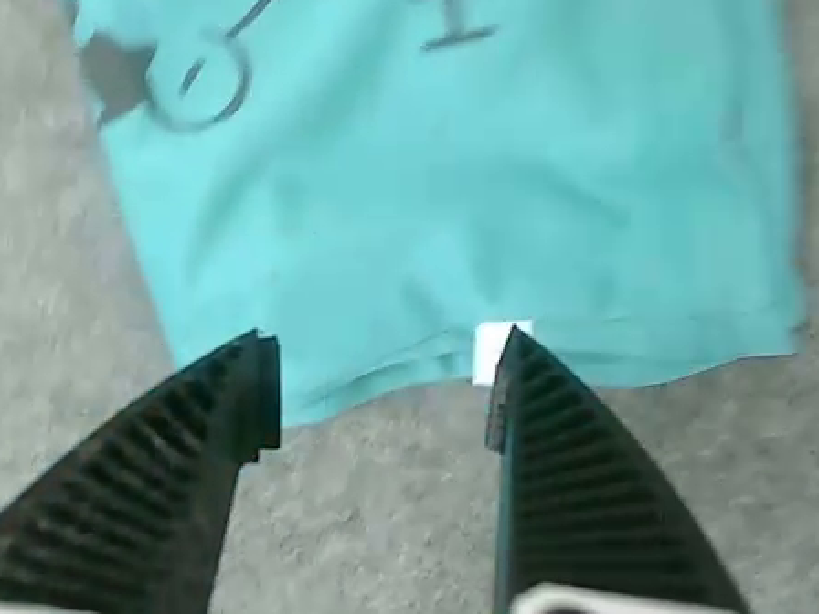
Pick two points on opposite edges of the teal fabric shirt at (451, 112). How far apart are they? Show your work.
True size ≈ 16.7 cm
Edges: (106, 153), (785, 74)
Size in pixels = √((785 - 106)² + (153 - 74)²) = 684 px
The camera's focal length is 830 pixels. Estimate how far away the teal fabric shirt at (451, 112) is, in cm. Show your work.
Depth = focal length · true size / size in pixels = 830 · 16.7 / 684 = 20.3 cm
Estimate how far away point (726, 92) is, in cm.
19.2
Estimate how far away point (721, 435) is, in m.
0.247
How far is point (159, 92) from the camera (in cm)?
21.0
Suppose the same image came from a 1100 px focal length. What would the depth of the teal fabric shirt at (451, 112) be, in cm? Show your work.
Depth = focal length · true size / size in pixels = 1100 · 16.7 / 684 = 26.9 cm
